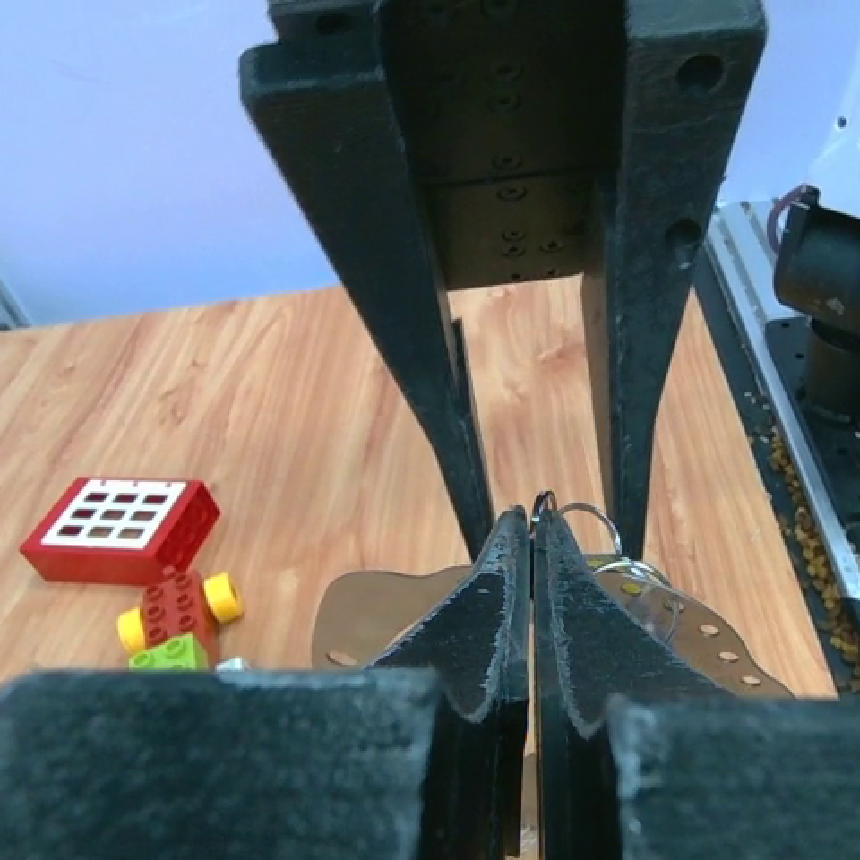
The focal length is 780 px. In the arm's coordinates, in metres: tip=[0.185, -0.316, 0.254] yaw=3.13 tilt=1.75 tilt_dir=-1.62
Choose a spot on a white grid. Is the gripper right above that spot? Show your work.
White grid: at (113, 515)
Where the gripper would land: below the image
Gap right in the image ≈ -0.305 m
Gap up in the image ≈ 0.236 m
Image right, in the arm's axes = (cos(yaw), sin(yaw)) = (cos(3.13), sin(3.13)) = (-1.000, 0.012)
Image up, in the arm's axes = (-sin(yaw), cos(yaw)) = (-0.012, -1.000)
Move = gap right * image right + gap up * image up = -0.305 * (-1.000, 0.012) + 0.236 * (-0.012, -1.000) = (0.302, -0.240) m
Target = tip + move = (0.185, -0.316) + (0.302, -0.240) = (0.487, -0.556) m
Length of the move = sqrt(0.302^2 + (-0.240)^2) = 0.386 m
Lined up (within 0.02 m)? 0.386 >= 0.02, so no
